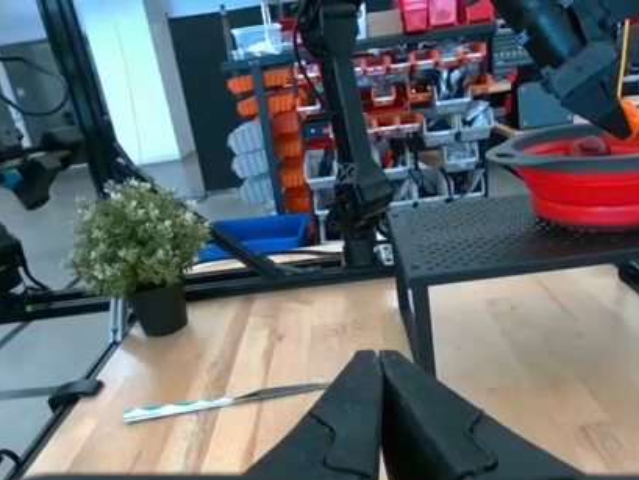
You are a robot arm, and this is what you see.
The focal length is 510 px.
- If the plant were slid sideways to the farther side edge of the photo, which edge would it reach, right or left?
- Right
- If the plant gets towed away from the middle of the image, which side goes last, right or left?
- Right
- Laying a cloth over one half of the frame, right or left, which half leaves the part of the red bowl at pixel column 621, row 189 uncovered?
- Left
- If I push the red bowl at pixel column 621, row 189 from its left side, will it move toward the centre or away from the centre of the photo?
- Away from the centre
